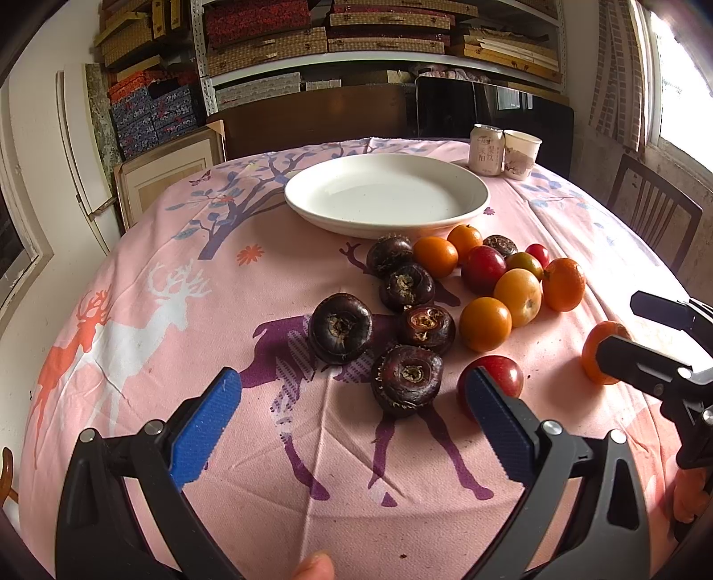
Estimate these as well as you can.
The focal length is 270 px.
Would the orange located at (486, 323) get closer to the centre if the camera's view shifted right?
1. yes
2. no

1

On a mirror-reversed display of this view, which side of the orange located at (486, 323) would the dark brown round fruit located at (340, 325) show up on, right or left?
1. left
2. right

2

In standard pixel coordinates, does the dark brown round fruit located at (340, 325) have a smaller x-coordinate than the small red fruit located at (484, 267)?
1. yes
2. no

1

